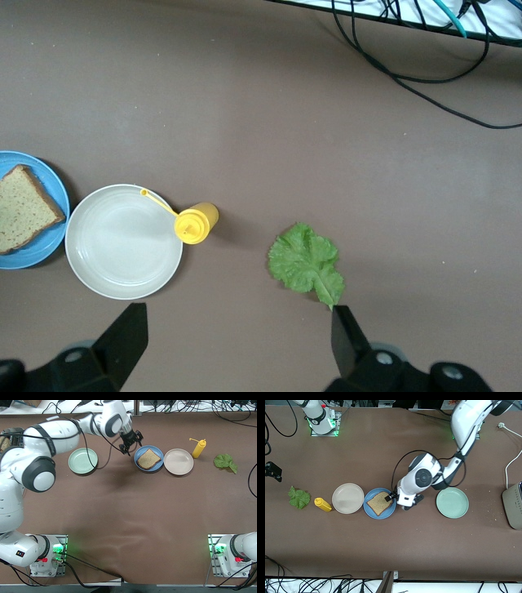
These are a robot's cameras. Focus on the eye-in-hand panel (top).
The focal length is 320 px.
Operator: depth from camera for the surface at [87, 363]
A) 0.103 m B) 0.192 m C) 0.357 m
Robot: A
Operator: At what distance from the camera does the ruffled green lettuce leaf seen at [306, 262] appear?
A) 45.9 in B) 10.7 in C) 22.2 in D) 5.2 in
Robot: C
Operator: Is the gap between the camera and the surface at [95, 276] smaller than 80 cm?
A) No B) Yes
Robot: B
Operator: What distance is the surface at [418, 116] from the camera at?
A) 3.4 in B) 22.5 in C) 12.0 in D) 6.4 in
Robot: B
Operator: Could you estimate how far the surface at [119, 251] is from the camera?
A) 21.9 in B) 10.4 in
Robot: A
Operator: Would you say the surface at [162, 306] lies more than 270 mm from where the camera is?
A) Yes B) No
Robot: A
